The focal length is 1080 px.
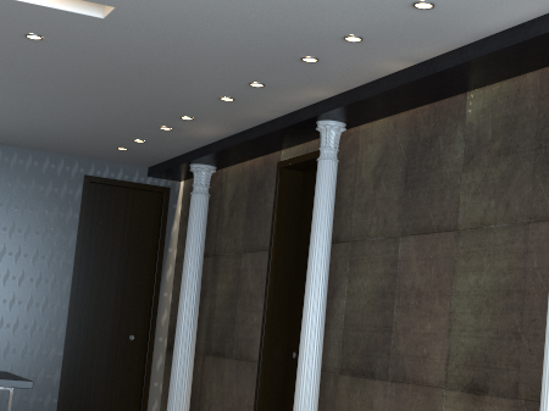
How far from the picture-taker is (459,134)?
7012 millimetres

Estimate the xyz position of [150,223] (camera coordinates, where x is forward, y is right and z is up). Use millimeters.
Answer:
(12192, -1392, -207)

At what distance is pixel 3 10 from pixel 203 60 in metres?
1.36

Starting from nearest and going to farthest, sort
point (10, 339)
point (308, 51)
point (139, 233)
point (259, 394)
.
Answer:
point (308, 51)
point (259, 394)
point (10, 339)
point (139, 233)

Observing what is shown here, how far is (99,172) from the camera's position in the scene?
11.9 meters

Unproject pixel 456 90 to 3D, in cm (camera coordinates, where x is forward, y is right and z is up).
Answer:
(693, 117, 73)

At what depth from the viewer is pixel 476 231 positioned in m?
6.68

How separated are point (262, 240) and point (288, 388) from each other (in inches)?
53.7

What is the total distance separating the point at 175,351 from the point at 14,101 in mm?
3043

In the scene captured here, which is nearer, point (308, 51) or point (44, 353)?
point (308, 51)

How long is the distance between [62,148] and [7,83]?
2.90m

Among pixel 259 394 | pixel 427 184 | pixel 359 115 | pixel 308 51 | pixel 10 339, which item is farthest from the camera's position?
pixel 10 339

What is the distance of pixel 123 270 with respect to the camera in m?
12.0

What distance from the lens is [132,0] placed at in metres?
6.05

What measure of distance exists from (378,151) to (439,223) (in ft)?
3.64

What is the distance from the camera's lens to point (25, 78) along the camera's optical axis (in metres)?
8.26

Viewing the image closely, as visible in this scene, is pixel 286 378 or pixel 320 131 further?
pixel 286 378

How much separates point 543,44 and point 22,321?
7327mm

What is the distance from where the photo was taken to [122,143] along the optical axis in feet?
35.2

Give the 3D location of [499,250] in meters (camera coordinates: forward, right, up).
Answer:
(6.42, 1.34, -0.27)

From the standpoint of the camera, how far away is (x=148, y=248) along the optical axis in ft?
39.9

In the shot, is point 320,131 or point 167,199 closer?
point 320,131

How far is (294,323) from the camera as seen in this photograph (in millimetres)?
9543
